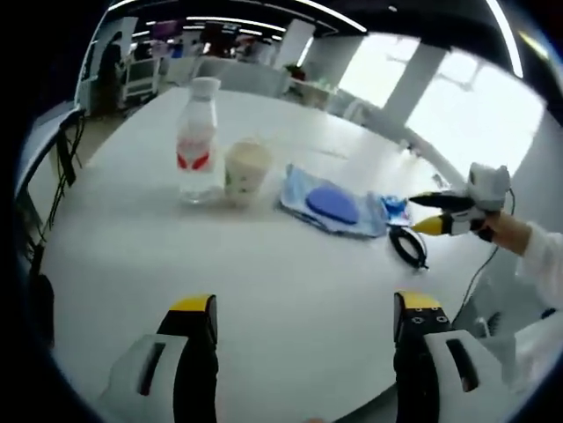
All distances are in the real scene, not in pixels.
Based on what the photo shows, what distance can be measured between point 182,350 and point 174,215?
8.85 inches

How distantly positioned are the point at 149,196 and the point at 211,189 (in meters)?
0.11

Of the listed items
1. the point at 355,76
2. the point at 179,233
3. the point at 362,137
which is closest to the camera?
the point at 179,233

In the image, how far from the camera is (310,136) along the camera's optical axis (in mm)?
612

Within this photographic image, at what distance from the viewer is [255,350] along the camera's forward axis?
0.15 m

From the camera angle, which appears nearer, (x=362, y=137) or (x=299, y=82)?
(x=362, y=137)

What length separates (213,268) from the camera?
0.659ft

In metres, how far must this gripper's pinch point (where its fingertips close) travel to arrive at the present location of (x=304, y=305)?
0.10

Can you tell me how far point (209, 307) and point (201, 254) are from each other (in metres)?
0.14

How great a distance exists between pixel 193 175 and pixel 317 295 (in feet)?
0.74

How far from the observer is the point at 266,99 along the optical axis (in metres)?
0.83

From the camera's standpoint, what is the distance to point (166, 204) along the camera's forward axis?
23.0cm

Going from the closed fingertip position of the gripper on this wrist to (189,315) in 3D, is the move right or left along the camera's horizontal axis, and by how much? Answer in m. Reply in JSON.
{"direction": "left", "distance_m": 0.056}

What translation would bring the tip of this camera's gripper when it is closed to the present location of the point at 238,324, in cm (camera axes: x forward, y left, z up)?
(4.4, 6.2, -6.5)

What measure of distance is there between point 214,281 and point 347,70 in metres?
4.75

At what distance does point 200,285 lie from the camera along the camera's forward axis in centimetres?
18.0

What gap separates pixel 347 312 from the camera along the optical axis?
0.22 m

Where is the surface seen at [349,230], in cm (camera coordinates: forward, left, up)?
(32.2, -8.9, -2.4)

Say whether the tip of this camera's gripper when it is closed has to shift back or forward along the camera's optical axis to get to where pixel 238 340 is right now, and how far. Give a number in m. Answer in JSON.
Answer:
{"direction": "forward", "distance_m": 0.032}

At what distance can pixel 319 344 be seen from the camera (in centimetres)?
18.1

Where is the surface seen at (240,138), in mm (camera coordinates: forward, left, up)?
(434, 151, 200)

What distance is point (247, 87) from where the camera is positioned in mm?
1037

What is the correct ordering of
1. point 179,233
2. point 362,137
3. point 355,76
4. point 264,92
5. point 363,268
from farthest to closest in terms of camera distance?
point 355,76 > point 264,92 > point 362,137 > point 363,268 > point 179,233

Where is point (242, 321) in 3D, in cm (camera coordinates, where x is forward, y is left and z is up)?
(17.2, 6.2, -11.2)

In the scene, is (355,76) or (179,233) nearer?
(179,233)

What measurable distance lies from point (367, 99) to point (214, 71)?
285.7 centimetres

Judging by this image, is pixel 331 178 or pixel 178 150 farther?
pixel 331 178
